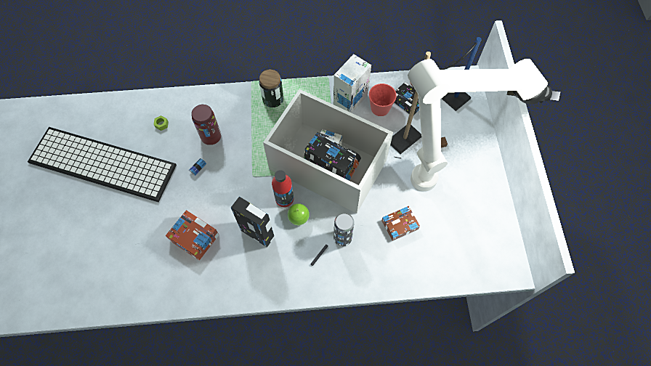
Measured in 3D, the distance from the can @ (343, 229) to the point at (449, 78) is 1.7 feet.
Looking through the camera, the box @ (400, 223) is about 4.9 feet away.
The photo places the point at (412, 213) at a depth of 4.9 feet.
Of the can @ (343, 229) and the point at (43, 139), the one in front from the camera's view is the can @ (343, 229).
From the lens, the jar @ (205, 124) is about 5.0 feet away.
